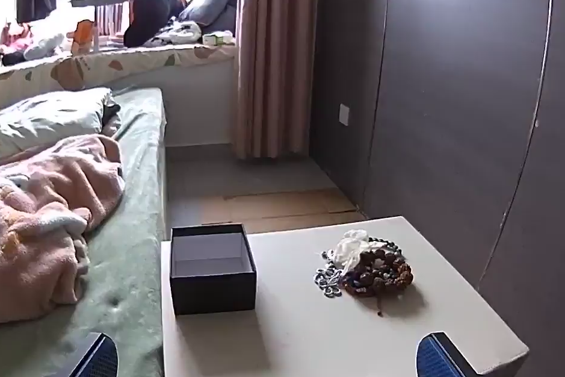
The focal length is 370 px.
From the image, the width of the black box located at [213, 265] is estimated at 10.4 centimetres.
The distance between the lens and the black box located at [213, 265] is 45.2 centimetres.
